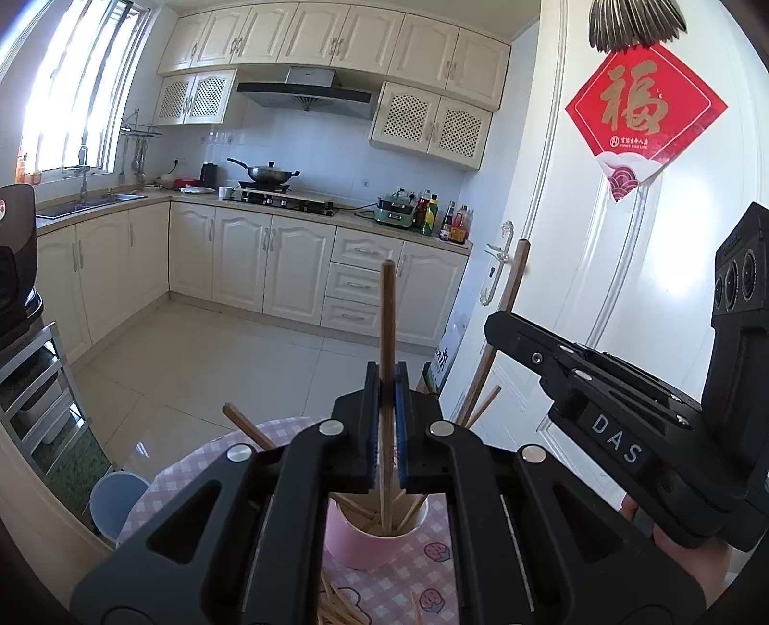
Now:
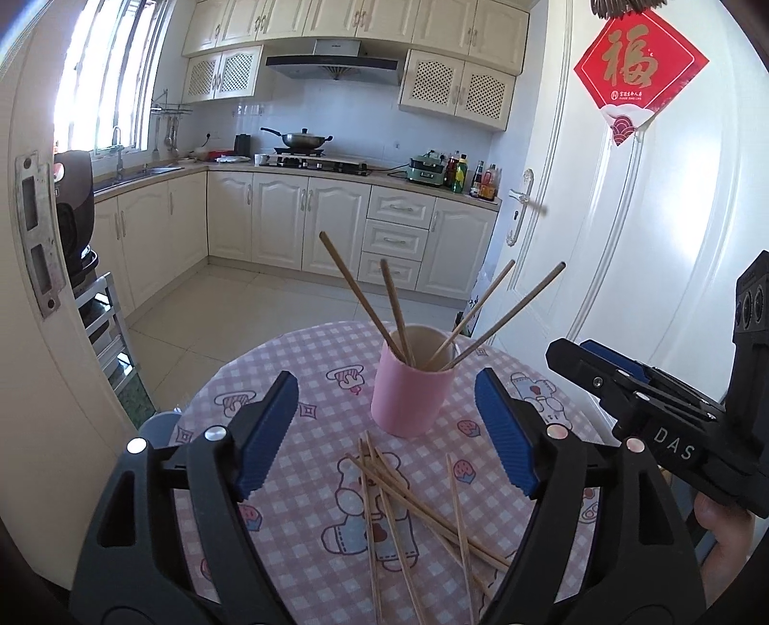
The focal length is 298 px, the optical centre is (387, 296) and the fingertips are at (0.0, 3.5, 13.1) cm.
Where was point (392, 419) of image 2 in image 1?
[350, 550]
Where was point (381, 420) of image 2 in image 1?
[337, 552]
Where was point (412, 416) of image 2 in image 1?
[372, 545]
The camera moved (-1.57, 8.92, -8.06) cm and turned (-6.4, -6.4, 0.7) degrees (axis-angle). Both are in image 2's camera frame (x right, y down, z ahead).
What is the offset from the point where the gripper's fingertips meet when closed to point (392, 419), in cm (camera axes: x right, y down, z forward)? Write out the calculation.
Match in image 1: (350, 550)
Lens distortion: too large to triangulate
Depth ≈ 30.3 cm
Right of the camera ≈ 0.6 cm
Down from the camera ≈ 13.4 cm
From the fingertips = (right, down, depth) - fingertips = (0.6, 13.4, 30.3) - (0.0, 3.5, 13.1) = (0.6, 9.9, 17.2) cm
Between the fingers? no
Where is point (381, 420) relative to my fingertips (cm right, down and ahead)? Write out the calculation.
Match in image 1: (337, 552)
Lens distortion: too large to triangulate
Depth ≈ 31.6 cm
Right of the camera ≈ -0.6 cm
Down from the camera ≈ 14.1 cm
From the fingertips = (right, down, depth) - fingertips = (-0.6, 14.1, 31.6) - (0.0, 3.5, 13.1) = (-0.6, 10.6, 18.5) cm
Between the fingers? no
